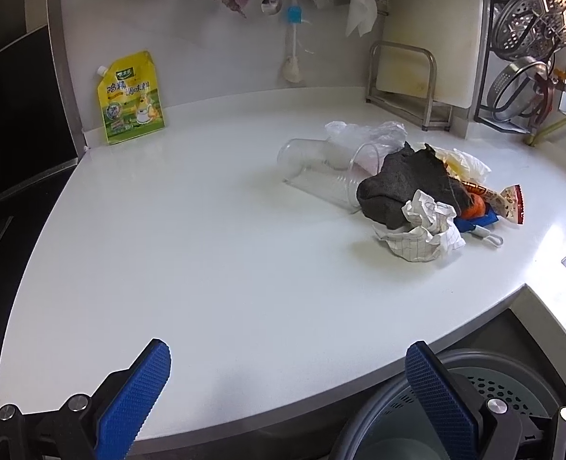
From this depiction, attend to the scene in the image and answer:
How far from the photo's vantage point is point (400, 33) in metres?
0.510

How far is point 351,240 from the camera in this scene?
25.6cm

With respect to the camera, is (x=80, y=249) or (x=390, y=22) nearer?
(x=80, y=249)

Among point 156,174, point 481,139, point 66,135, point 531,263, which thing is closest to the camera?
point 531,263

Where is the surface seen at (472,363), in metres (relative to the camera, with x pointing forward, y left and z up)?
(0.223, -0.188, -0.127)

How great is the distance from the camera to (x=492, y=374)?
0.221 meters

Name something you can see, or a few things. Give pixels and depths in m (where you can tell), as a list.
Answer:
- clear plastic cup (322, 169)
- white counter (193, 251): 0.250 m
- yellow pouch (131, 98): 0.493 m

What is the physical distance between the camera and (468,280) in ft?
0.703

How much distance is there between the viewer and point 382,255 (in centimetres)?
24.2

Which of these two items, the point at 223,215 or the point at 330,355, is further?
the point at 223,215

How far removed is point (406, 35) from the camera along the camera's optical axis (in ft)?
1.629

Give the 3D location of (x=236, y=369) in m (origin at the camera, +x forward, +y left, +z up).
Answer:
(0.163, 0.029, -0.085)

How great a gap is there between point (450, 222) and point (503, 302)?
0.091 metres

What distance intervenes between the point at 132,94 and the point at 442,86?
599 millimetres

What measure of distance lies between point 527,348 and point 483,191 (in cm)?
18.2

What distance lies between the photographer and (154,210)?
30.6 centimetres

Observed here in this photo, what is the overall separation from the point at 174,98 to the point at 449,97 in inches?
21.34

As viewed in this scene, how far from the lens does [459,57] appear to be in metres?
0.391
